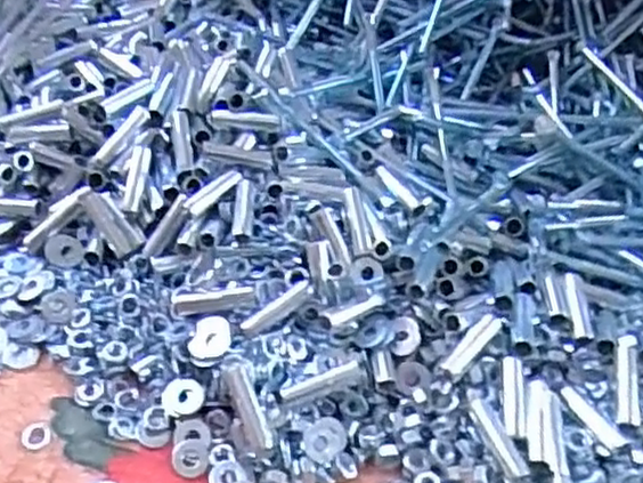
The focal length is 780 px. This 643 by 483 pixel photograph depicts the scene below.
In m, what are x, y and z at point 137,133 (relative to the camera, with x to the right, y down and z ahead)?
(-0.114, -0.067, 0.474)

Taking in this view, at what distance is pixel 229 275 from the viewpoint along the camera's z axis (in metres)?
0.433

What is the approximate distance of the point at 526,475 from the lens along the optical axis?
37.6cm

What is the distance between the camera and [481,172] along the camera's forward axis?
0.520 metres

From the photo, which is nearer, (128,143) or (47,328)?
(47,328)

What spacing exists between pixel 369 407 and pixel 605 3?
393mm

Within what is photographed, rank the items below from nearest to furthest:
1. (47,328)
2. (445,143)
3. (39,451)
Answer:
1. (39,451)
2. (47,328)
3. (445,143)

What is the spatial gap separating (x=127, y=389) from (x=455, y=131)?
27.9 centimetres

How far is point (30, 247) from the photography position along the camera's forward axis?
44.9cm

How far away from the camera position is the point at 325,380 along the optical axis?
404mm

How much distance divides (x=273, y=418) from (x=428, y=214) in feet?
0.531

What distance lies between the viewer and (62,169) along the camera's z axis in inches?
18.18

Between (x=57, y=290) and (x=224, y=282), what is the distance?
0.094 metres

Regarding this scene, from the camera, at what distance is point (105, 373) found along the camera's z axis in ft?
1.342

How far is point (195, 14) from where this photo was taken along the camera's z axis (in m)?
0.578

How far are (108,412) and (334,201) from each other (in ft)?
0.566

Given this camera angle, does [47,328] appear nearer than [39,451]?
No

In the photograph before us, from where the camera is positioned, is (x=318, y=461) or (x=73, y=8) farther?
(x=73, y=8)

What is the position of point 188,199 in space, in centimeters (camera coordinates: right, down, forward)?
(-7.7, -2.4, 44.5)

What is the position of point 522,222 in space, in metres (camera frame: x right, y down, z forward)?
(0.125, -0.013, 0.494)

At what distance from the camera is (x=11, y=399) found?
0.396 meters

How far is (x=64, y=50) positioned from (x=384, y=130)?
0.226m

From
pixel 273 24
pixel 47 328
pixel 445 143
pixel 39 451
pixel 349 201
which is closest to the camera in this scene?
pixel 39 451
